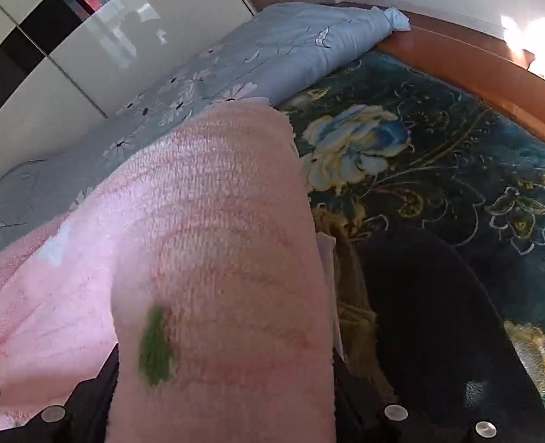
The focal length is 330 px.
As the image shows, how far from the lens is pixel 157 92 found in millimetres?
1247

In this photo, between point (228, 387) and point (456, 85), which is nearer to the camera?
point (228, 387)

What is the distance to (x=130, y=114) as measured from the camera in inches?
48.47

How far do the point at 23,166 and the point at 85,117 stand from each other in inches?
18.76

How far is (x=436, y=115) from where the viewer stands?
1.409 feet

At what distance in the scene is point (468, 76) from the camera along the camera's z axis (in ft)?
1.457

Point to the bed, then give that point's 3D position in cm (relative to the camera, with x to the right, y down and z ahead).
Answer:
[467,174], at (23.0, -6.1, 33.7)

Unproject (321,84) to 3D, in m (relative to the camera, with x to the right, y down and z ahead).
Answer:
(0.111, -0.289, 0.652)

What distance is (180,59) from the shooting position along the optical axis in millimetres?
1694

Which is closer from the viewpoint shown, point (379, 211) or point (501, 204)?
point (501, 204)

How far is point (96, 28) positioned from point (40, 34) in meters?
0.337

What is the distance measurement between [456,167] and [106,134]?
1303 mm

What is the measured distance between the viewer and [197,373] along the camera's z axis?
7.0 cm

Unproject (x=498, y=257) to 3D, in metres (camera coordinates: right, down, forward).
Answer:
(0.216, 0.025, 0.258)

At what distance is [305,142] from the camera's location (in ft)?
1.780

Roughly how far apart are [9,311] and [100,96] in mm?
1903

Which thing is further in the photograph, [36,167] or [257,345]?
[36,167]

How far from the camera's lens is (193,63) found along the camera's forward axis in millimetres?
1291
